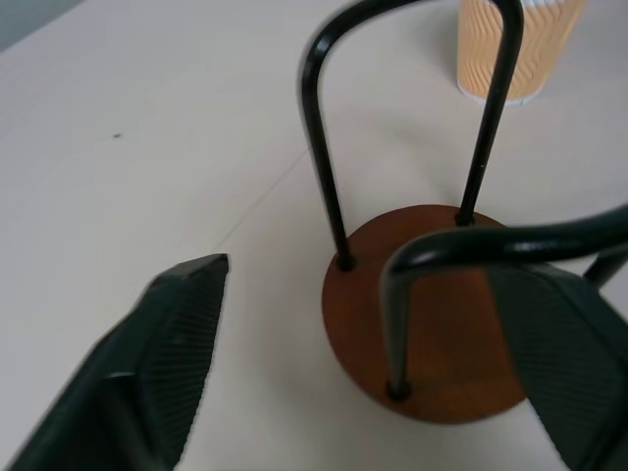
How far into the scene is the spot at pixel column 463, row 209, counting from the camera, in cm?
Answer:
18.9 centimeters.
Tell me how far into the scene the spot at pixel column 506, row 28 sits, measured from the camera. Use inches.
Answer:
4.8 inches.
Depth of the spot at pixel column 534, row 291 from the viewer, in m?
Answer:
0.077 meters.
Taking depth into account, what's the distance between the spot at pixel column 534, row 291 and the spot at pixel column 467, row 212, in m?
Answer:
0.118 meters.
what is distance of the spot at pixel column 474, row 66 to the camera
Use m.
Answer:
0.244 meters.
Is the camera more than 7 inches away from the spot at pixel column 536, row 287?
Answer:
No.
